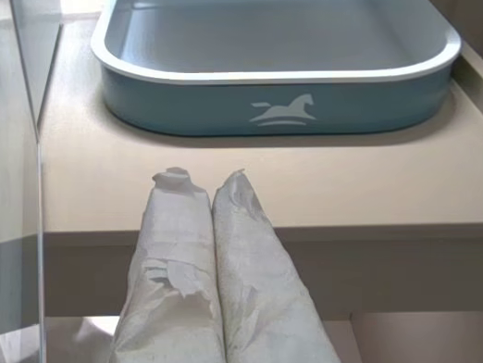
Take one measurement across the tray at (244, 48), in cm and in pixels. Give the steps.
Actual size ≈ 33.3 cm
Edges: (95, 53), (461, 42)
Size in the image = √((461 − 95)² + (53 − 42)²) = 366 px
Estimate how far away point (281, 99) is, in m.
0.520
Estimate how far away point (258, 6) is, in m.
0.784
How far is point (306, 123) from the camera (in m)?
0.534
